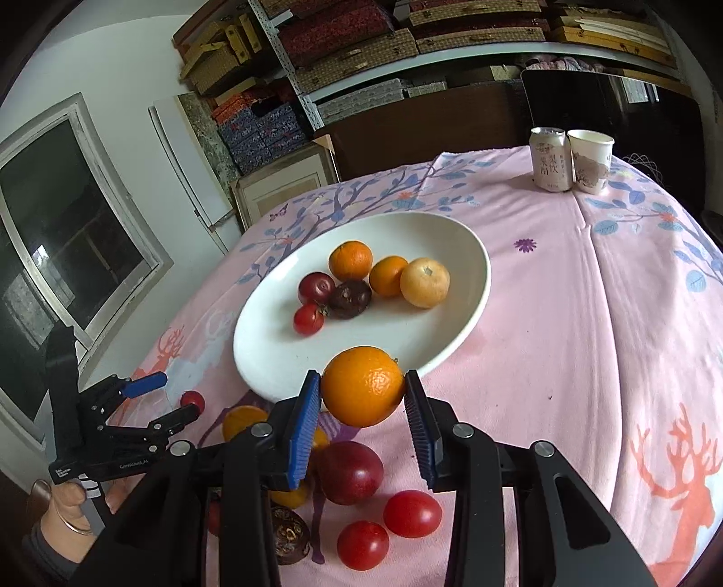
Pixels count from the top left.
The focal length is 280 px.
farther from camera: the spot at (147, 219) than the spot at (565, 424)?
Yes.
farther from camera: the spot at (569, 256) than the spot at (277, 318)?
No.
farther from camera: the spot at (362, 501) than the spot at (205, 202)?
No.
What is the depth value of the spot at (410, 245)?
12.1 in.
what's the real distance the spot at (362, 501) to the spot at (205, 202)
62.0 in.
